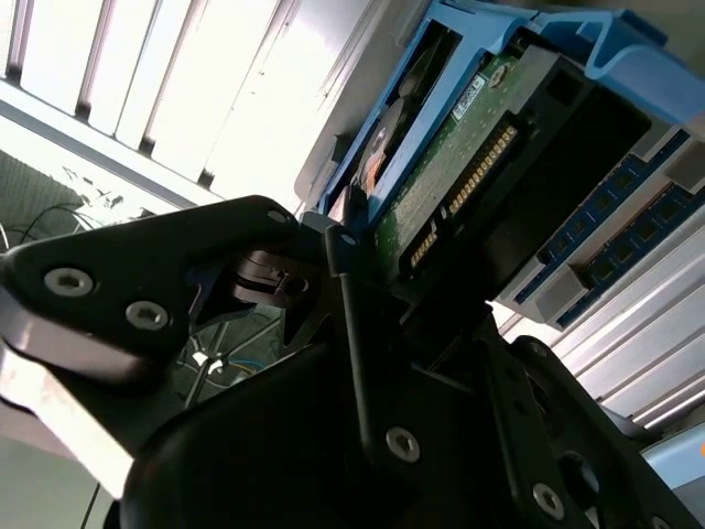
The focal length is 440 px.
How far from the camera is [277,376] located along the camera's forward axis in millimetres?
76

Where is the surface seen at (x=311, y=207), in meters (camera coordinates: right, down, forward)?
(-0.025, -0.034, 0.270)

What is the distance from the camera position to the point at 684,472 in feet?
1.178

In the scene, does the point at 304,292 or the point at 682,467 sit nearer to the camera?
the point at 304,292

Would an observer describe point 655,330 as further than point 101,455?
Yes

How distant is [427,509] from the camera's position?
65 millimetres

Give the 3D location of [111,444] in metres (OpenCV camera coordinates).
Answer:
(-0.035, 0.026, 0.062)

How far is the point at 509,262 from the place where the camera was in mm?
101

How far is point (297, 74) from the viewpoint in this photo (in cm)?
24.0

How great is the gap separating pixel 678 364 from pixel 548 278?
173mm

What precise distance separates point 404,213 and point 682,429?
0.393 metres

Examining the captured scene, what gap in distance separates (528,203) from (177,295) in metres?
0.073

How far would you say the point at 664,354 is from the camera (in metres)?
0.336

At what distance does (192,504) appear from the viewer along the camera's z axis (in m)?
0.053

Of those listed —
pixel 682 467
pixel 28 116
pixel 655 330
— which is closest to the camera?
pixel 28 116

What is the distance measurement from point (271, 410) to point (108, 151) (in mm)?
260

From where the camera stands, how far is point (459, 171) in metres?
0.105

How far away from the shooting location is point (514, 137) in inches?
3.61

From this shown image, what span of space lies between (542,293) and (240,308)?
0.248 m

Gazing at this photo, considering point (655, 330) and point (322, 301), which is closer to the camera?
point (322, 301)

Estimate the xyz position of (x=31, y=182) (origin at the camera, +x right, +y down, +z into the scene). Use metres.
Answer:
(-0.889, -0.223, 1.198)

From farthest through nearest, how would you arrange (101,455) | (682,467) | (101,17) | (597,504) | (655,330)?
(682,467) > (655,330) > (101,17) > (597,504) > (101,455)

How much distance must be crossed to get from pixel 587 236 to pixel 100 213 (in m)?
1.305
